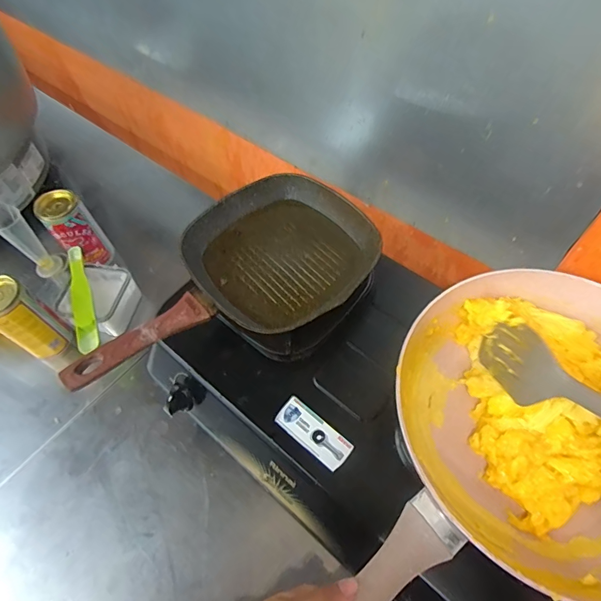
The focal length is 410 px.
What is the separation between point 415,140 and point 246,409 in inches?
18.10

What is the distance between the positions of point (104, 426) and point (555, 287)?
2.104 ft

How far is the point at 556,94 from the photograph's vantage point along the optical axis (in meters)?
0.453

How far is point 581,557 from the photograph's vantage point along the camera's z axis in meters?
0.370

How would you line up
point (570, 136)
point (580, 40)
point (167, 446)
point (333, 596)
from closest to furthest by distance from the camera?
point (333, 596) < point (580, 40) < point (570, 136) < point (167, 446)

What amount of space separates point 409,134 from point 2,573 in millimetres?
830

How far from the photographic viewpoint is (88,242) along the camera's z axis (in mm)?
734

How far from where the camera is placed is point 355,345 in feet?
1.795

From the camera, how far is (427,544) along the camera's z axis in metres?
0.339

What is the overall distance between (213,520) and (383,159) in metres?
0.625

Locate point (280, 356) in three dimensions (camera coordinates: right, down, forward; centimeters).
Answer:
(-2.7, 7.3, 53.9)

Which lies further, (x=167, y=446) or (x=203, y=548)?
(x=167, y=446)

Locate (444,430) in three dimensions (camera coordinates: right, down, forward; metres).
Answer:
(0.163, 0.147, 0.465)

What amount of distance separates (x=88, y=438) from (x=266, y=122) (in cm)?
69.7

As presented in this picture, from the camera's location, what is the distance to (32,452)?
0.619 m

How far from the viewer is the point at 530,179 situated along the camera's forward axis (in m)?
0.539

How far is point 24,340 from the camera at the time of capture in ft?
2.086

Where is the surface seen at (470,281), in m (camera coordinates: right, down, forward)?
(0.191, -0.021, 0.462)

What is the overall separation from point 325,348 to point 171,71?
142.1 cm

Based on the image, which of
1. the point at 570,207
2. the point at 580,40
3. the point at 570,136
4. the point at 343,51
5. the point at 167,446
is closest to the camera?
the point at 580,40

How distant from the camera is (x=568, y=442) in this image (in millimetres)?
408

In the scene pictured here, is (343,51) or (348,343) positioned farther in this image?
(343,51)

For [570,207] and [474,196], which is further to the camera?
[474,196]
